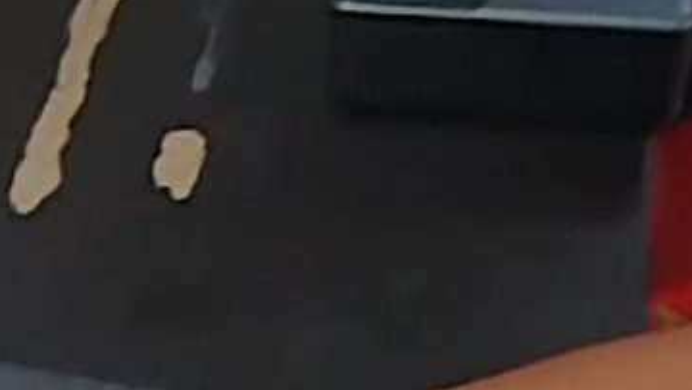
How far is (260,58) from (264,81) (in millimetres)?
11

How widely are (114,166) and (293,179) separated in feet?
0.22

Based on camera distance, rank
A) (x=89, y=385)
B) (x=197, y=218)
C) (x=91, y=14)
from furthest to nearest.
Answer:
(x=91, y=14) > (x=197, y=218) > (x=89, y=385)

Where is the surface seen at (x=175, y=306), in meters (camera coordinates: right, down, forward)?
(-0.057, 0.037, 0.494)

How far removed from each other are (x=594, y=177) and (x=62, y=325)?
0.20 meters

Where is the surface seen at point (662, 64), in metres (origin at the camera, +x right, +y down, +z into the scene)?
(0.113, -0.047, 0.525)

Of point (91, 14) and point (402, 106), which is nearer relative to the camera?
point (402, 106)

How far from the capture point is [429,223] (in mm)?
516

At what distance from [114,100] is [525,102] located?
0.510 ft

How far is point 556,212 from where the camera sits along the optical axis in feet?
1.71

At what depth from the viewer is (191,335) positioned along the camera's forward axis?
0.48 m

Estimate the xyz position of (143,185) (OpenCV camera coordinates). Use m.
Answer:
(-0.073, -0.003, 0.534)

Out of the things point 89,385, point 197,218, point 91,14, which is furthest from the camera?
point 91,14

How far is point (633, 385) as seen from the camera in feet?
1.28

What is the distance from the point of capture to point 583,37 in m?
0.52

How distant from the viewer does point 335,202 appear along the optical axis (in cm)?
52.4

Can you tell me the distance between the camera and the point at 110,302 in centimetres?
49.8

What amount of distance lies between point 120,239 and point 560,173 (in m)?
0.16

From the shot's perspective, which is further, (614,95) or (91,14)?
(91,14)

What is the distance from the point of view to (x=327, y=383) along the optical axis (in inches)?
18.54

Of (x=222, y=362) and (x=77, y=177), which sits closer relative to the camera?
(x=222, y=362)

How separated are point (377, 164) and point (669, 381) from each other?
0.563 ft

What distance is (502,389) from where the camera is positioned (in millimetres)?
382
